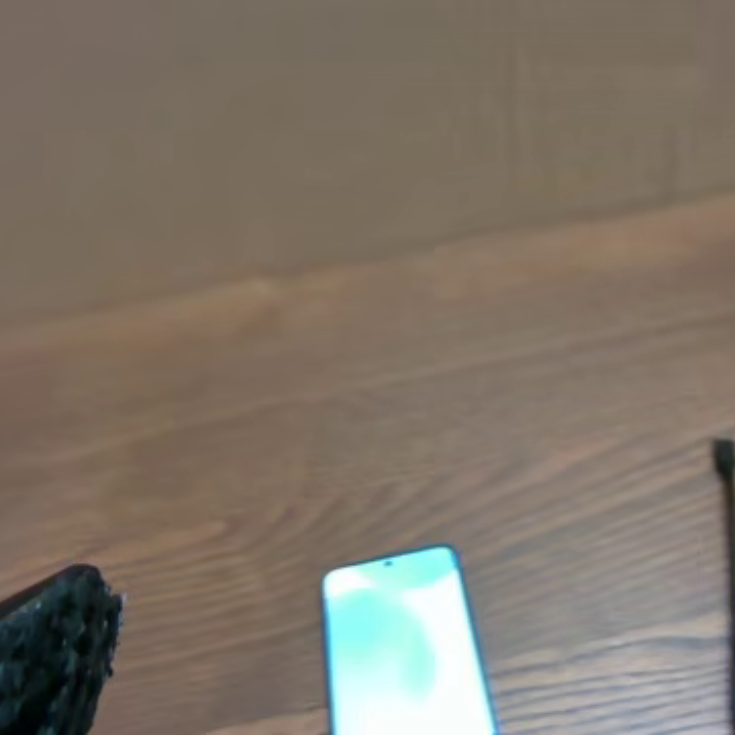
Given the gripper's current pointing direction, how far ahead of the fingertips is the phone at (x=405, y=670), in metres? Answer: 0.152 metres
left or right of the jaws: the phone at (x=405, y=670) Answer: left
